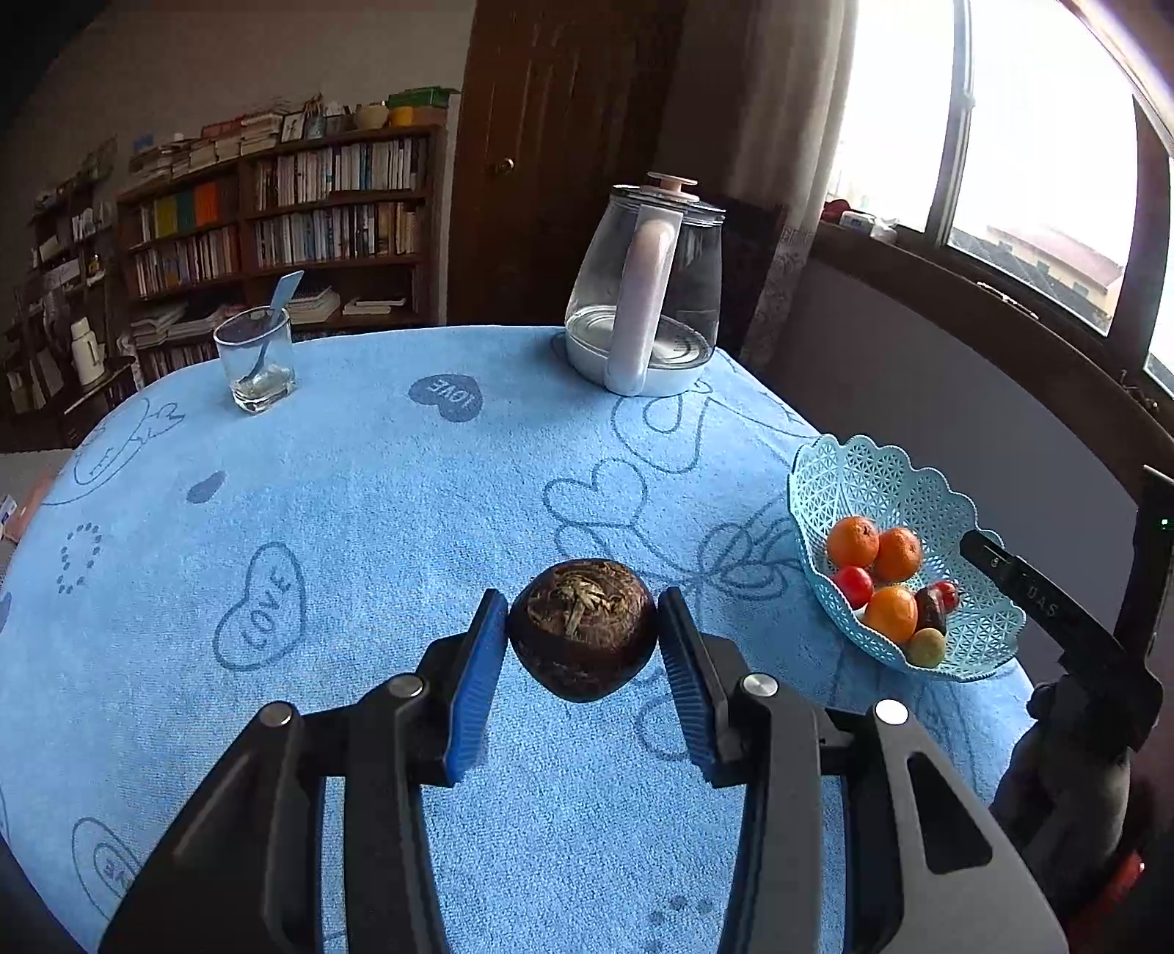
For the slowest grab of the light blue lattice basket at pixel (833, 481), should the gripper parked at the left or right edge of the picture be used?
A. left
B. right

A. left

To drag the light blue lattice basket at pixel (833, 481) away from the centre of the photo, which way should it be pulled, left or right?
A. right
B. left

A. right

